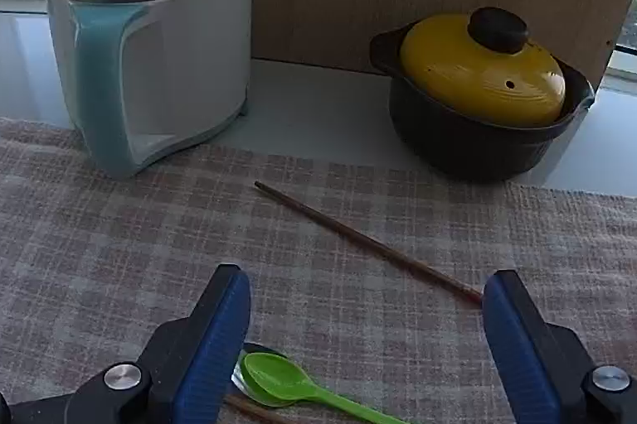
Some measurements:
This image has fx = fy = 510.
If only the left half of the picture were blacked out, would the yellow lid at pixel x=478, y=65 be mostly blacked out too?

no

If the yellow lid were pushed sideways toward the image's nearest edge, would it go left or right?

right

